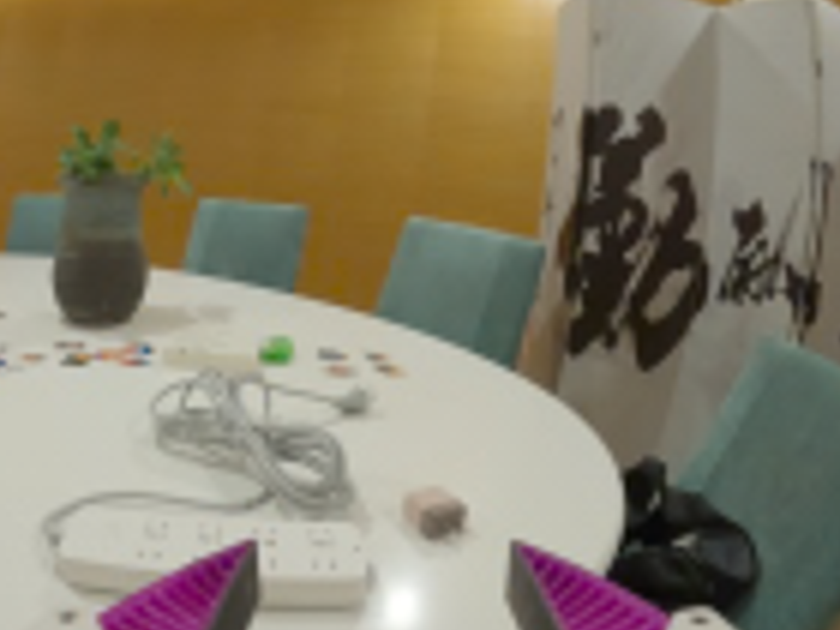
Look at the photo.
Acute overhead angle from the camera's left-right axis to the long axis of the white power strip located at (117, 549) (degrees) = 13
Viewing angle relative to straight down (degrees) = 78
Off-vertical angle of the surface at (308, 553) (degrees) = 87
